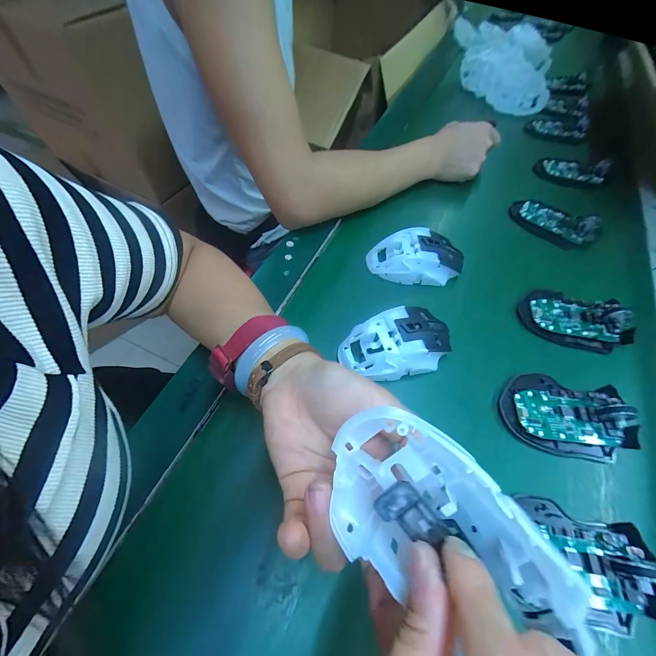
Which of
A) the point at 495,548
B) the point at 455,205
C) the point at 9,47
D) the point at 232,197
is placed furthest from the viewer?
the point at 9,47

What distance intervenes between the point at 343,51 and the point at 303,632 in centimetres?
85.5

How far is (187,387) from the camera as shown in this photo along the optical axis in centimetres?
27.8

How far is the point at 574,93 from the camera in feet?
2.141

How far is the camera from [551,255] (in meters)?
0.400

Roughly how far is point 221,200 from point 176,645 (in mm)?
566

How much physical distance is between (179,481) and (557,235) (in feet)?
1.763

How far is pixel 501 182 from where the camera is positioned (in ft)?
1.604

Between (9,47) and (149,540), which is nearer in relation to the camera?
(149,540)

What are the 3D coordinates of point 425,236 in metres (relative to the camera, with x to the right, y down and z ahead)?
(0.118, -0.111, 0.354)

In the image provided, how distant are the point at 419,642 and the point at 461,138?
1.537ft

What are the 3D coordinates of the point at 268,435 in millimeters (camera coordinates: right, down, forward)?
(-37, 67, 184)

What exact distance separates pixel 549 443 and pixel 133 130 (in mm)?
947

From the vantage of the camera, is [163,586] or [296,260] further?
[296,260]

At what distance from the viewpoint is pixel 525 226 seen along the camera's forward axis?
42.5cm

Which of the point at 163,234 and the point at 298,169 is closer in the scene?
the point at 163,234

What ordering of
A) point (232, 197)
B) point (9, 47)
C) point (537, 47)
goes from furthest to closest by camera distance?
point (9, 47) > point (537, 47) > point (232, 197)

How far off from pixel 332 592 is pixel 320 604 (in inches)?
0.46

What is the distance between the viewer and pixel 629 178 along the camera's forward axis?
44.7 cm

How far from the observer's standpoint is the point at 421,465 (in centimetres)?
13.3

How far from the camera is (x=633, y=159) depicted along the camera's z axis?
451 millimetres

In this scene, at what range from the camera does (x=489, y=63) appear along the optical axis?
0.620 m

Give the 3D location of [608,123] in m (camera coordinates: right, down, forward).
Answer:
(0.605, -0.441, 0.631)
